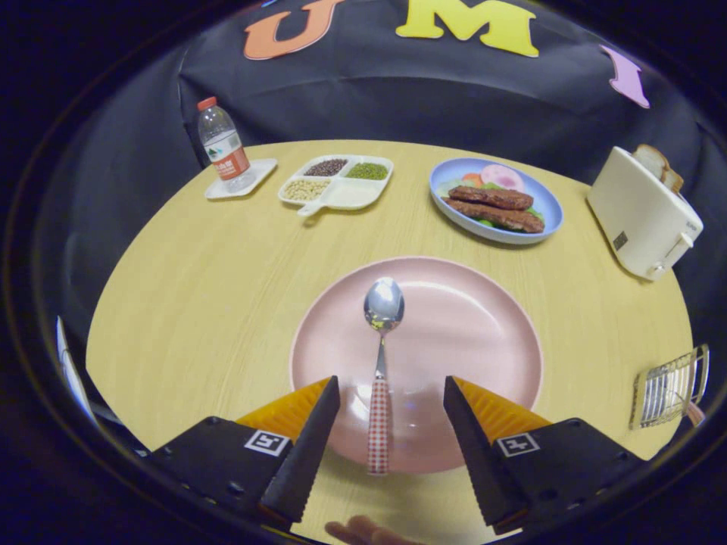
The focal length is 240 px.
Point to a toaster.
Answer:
(643,213)

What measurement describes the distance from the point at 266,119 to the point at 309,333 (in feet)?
2.396

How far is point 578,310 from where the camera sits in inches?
7.99

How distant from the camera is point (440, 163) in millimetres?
345

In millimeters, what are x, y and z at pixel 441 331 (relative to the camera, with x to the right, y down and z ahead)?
(69, 61, 206)

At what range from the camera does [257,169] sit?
0.426m

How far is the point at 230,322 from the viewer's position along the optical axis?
237mm

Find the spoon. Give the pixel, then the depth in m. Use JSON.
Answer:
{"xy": [380, 356], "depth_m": 0.188}

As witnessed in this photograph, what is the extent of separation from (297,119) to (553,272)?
2.413 feet

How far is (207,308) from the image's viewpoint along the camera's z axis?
251 millimetres

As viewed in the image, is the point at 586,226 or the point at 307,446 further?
the point at 586,226

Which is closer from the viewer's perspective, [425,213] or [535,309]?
[535,309]

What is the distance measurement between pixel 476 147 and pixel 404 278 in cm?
53.3

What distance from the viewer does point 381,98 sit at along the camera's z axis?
459mm

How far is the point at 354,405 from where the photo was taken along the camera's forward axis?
170mm

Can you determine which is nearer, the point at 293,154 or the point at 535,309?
the point at 535,309

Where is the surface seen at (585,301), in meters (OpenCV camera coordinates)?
(0.275, 0.041, 0.208)

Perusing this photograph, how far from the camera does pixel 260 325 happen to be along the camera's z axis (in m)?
0.232

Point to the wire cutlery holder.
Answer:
(666, 387)

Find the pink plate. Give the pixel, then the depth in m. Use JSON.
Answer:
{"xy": [469, 333], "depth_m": 0.200}

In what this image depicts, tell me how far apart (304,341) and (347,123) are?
2.062 ft
